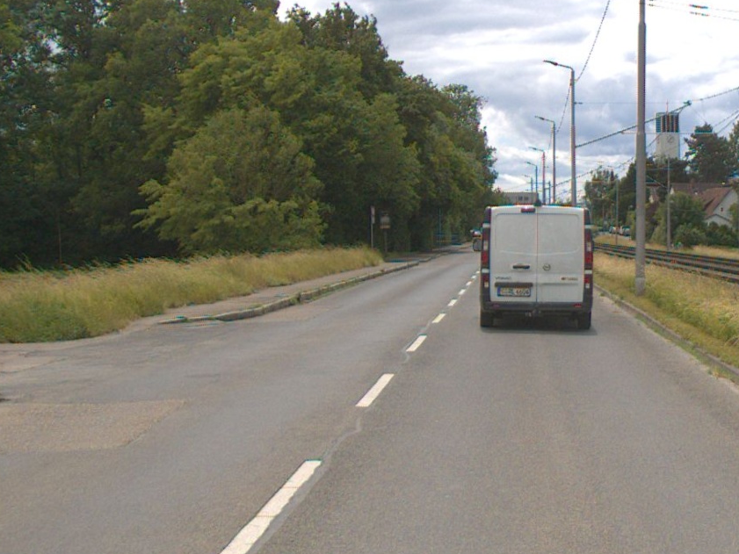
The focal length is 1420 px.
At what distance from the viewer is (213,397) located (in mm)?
14007

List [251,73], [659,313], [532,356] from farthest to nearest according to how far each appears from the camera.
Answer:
[251,73]
[659,313]
[532,356]

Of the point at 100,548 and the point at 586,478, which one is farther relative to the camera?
the point at 586,478

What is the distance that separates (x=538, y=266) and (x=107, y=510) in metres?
14.4

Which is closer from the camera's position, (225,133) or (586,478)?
(586,478)

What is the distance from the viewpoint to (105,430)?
11.9 meters

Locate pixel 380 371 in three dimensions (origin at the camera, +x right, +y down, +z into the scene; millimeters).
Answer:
(120, 1006, 15969)

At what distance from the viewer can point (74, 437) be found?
1153cm

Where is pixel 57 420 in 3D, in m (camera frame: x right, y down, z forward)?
(-2.66, 1.18, 12.73)

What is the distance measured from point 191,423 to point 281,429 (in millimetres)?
1022

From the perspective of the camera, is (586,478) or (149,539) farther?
(586,478)

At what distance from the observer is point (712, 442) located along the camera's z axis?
10.5 meters

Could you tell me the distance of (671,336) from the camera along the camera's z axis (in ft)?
70.7

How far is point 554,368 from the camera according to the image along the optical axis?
1645cm

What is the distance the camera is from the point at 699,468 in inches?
370

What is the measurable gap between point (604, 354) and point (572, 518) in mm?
10828

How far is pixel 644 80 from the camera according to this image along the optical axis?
31.4 m

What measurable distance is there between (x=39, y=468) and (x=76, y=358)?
34.0 feet

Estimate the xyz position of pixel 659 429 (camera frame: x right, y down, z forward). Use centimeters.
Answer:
(232, 118, 1127)

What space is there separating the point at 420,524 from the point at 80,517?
6.46 feet

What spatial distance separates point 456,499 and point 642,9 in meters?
24.6

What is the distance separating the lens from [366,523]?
300 inches

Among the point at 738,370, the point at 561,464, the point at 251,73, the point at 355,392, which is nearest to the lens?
the point at 561,464
